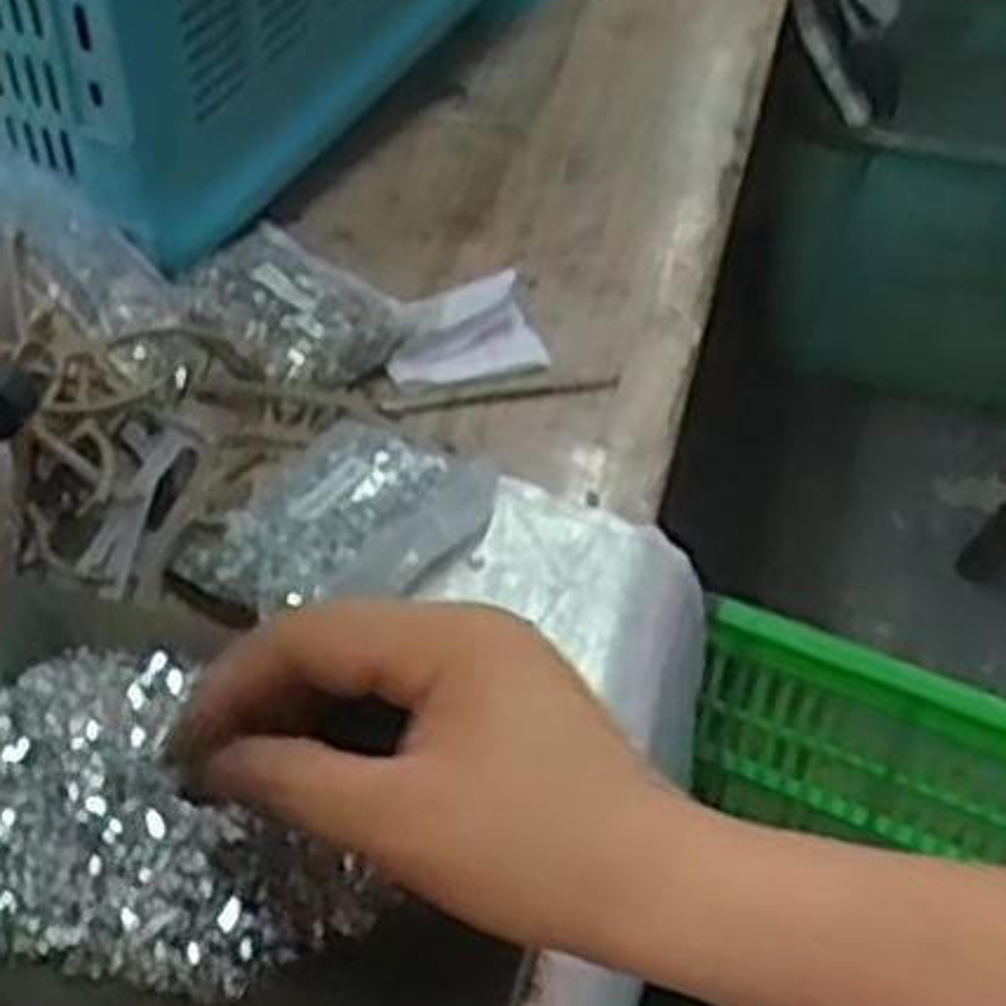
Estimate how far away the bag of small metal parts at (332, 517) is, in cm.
71.7
